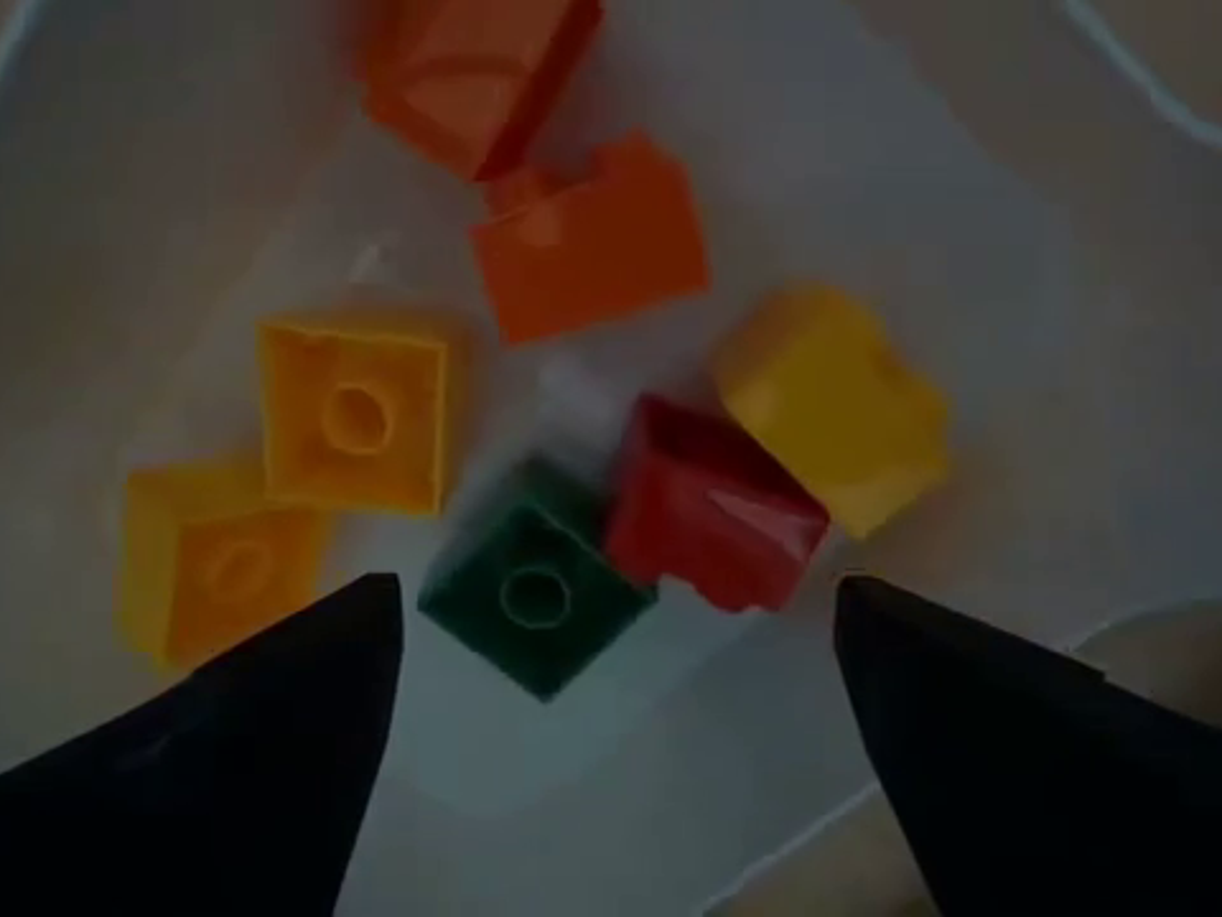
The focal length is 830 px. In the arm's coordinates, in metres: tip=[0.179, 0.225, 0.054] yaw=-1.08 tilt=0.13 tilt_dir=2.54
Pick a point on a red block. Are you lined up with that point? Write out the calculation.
Red block: at (719, 523)
Where the gripper would land: (634, 503)
Gap right in the image: about 0.014 m
Gap up in the image: about -0.002 m
Image right, in the arm's axes = (cos(yaw), sin(yaw)) = (cos(-1.08), sin(-1.08)) = (0.471, -0.882)
Image up, in the arm's axes = (-sin(yaw), cos(yaw)) = (0.882, 0.471)
Move = gap right * image right + gap up * image up = 0.014 * (0.471, -0.882) + (-0.002) * (0.882, 0.471) = (0.005, -0.013) m
Target = tip + move = (0.179, 0.225) + (0.005, -0.013) = (0.184, 0.212) m
Distance to move = sqrt(0.005^2 + (-0.013)^2) = 0.014 m
Lined up (within 0.02 m)? 0.014 < 0.02, so yes
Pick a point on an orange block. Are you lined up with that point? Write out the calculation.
Orange block: at (586, 245)
Where the gripper would land: (634, 503)
Gap right in the image: about -0.009 m
Gap up in the image: about 0.041 m
Image right, in the arm's axes = (cos(yaw), sin(yaw)) = (cos(-1.08), sin(-1.08)) = (0.471, -0.882)
Image up, in the arm's axes = (-sin(yaw), cos(yaw)) = (0.882, 0.471)
Move = gap right * image right + gap up * image up = -0.009 * (0.471, -0.882) + 0.041 * (0.882, 0.471) = (0.032, 0.027) m
Target = tip + move = (0.179, 0.225) + (0.032, 0.027) = (0.211, 0.252) m
Distance to move = sqrt(0.032^2 + 0.027^2) = 0.042 m
Lined up (within 0.02 m)? 0.042 >= 0.02, so no
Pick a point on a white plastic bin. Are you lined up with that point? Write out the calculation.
White plastic bin: at (1103, 271)
Where the gripper would land: (634, 503)
Gap right in the image: about 0.080 m
Gap up in the image: about 0.035 m
Image right, in the arm's axes = (cos(yaw), sin(yaw)) = (cos(-1.08), sin(-1.08)) = (0.471, -0.882)
Image up, in the arm's axes = (-sin(yaw), cos(yaw)) = (0.882, 0.471)
Move = gap right * image right + gap up * image up = 0.080 * (0.471, -0.882) + 0.035 * (0.882, 0.471) = (0.069, -0.054) m
Target = tip + move = (0.179, 0.225) + (0.069, -0.054) = (0.248, 0.171) m
Distance to move = sqrt(0.069^2 + (-0.054)^2) = 0.088 m
Lined up (within 0.02 m)? 0.088 >= 0.02, so no
